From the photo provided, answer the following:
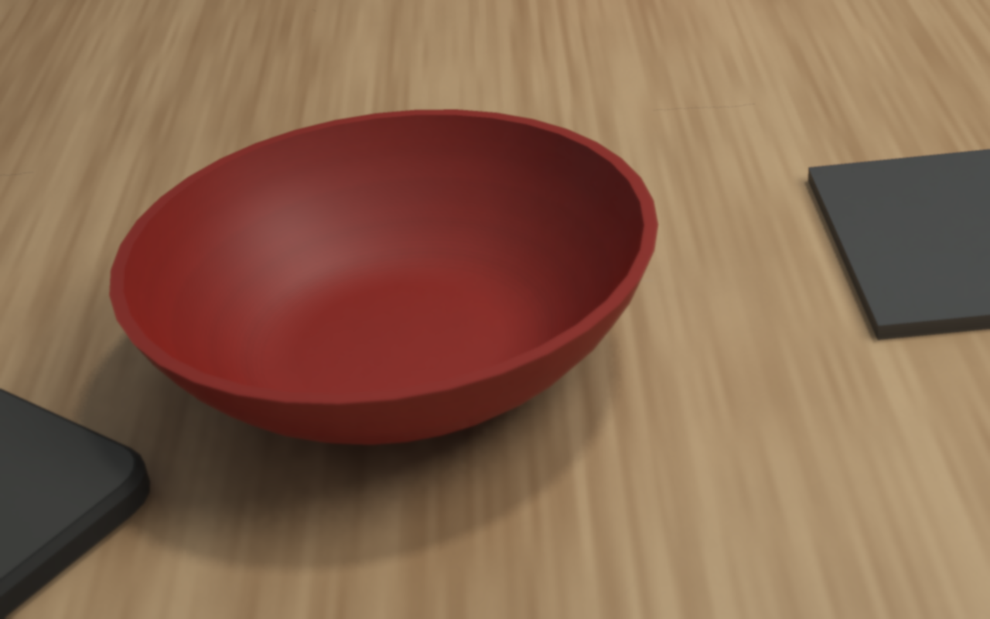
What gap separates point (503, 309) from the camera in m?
0.35

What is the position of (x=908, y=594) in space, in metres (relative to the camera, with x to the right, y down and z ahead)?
(0.074, 0.051, 0.270)

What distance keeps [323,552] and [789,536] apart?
0.293ft

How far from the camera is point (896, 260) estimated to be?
0.35m

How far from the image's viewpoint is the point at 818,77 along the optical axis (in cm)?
44.1

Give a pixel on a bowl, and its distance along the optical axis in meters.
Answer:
(386, 272), 0.367 meters

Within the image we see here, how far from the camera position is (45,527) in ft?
0.96

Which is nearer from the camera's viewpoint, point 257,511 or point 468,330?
point 257,511

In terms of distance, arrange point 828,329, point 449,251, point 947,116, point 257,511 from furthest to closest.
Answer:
point 947,116 > point 449,251 > point 828,329 > point 257,511

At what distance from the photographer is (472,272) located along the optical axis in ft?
1.19

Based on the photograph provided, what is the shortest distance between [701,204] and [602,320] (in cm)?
10.4

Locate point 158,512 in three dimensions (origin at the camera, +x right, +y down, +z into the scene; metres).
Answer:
(-0.068, 0.041, 0.307)

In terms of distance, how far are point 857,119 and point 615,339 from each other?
0.12m

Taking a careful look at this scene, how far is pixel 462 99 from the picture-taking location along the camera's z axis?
45.1 centimetres

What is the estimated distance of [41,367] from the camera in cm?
35.4

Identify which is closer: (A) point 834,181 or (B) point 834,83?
(A) point 834,181

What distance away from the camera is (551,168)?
360 millimetres
